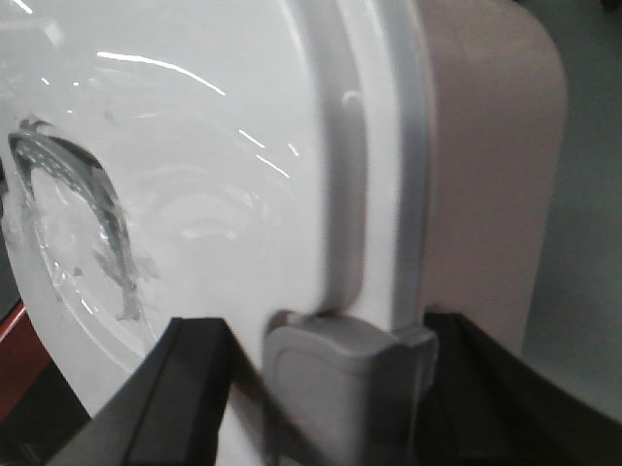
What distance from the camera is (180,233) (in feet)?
0.38

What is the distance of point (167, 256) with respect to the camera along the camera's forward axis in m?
0.12

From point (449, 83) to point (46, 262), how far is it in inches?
8.65

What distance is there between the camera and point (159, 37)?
105 mm

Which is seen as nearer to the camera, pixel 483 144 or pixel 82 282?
pixel 483 144

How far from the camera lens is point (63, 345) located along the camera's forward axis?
271 mm

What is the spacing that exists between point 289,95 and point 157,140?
4.4 centimetres

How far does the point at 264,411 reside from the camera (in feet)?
0.35

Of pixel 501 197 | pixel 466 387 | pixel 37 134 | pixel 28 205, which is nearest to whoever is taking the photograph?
pixel 466 387

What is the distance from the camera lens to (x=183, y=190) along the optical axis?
112mm

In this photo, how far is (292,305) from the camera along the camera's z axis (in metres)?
0.10

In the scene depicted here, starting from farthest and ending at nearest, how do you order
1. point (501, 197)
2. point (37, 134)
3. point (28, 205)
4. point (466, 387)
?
point (28, 205) > point (37, 134) > point (501, 197) > point (466, 387)

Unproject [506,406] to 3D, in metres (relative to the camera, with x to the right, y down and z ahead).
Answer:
(0.030, 0.029, 0.076)

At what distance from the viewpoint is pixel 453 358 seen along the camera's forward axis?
0.291 ft

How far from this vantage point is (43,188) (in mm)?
185

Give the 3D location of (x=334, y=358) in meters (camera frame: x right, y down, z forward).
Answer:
(0.003, 0.024, 0.082)

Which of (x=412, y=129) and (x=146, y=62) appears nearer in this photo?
(x=412, y=129)

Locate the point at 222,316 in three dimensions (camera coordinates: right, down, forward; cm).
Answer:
(-2.1, 2.3, 11.2)

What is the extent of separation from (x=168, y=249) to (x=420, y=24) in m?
0.08

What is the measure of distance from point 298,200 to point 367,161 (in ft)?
0.05

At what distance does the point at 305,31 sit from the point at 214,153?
0.04 m

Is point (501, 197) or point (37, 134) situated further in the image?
point (37, 134)

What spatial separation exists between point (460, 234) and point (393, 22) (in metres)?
0.04
